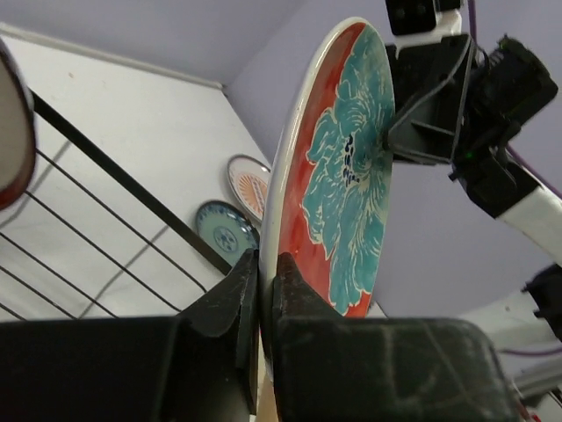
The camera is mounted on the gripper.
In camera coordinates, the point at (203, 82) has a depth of 89.4 cm.
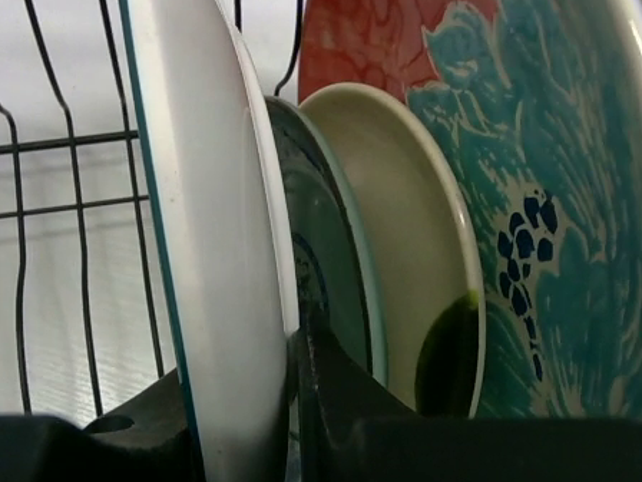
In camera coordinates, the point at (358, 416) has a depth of 7.8 cm.
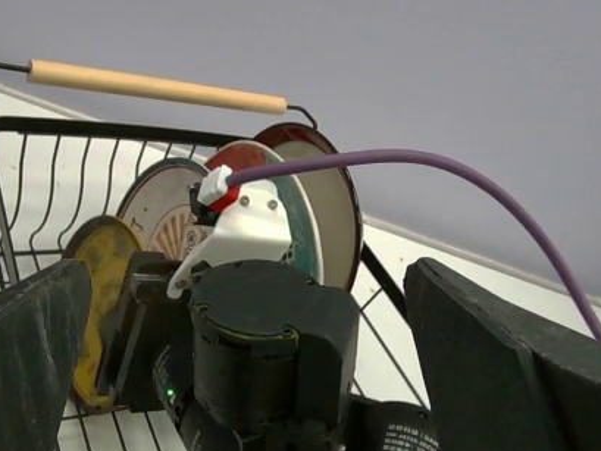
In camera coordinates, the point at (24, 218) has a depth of 56.4 cm.
